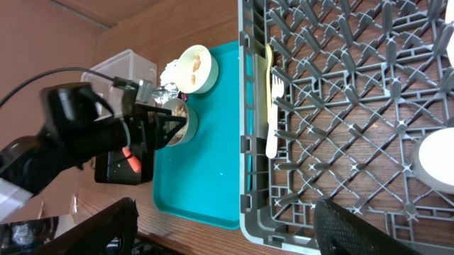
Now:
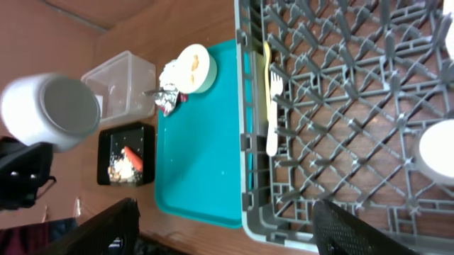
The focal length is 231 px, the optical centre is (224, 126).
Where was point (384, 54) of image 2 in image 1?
[386, 61]
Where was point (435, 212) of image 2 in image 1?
[432, 219]
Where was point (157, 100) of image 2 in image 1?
[157, 99]
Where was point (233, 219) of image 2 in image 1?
[231, 220]
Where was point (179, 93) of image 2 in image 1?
[180, 92]
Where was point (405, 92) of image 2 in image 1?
[405, 99]
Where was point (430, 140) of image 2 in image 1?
[430, 147]
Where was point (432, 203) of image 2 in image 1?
[429, 210]
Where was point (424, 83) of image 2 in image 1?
[424, 90]
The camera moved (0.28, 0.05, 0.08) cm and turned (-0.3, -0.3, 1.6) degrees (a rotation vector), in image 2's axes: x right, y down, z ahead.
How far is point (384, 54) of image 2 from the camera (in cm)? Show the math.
In image 1: (386, 61)
Lens distortion: small
With the camera's turn undone = (386, 61) rotated by (0.3, 0.3, -1.6) degrees = (386, 55)
Shift in x = 386 - 384 = 2 px, too small to triangulate
Estimated depth ~ 33.4 cm
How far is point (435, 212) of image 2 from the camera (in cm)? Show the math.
In image 1: (432, 219)
Lens distortion: small
With the camera's turn undone = (432, 219) rotated by (0.3, 0.3, -1.6) degrees = (436, 212)
Shift in x = 436 - 435 = 1 px, too small to triangulate
Estimated depth ~ 29.8 cm
